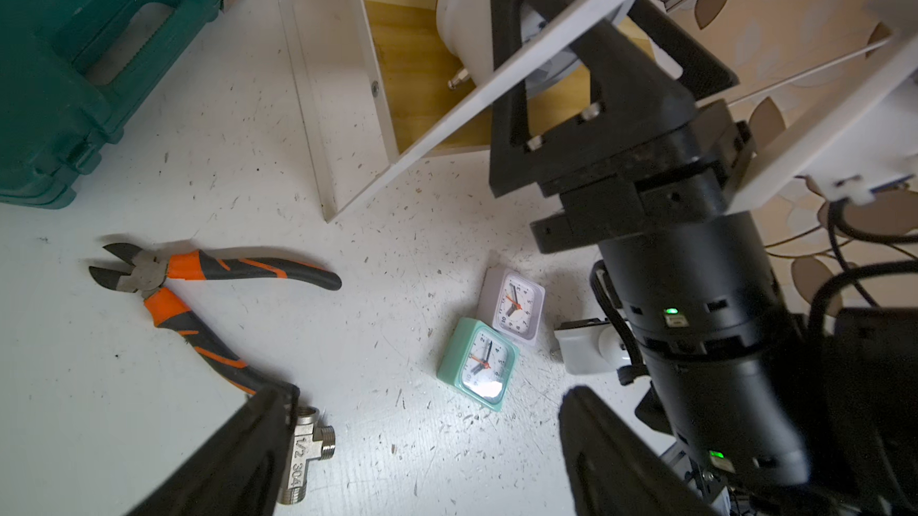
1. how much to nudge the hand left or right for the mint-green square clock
Maybe 5.1 cm to the right.
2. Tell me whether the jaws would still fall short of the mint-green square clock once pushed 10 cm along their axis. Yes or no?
Yes.
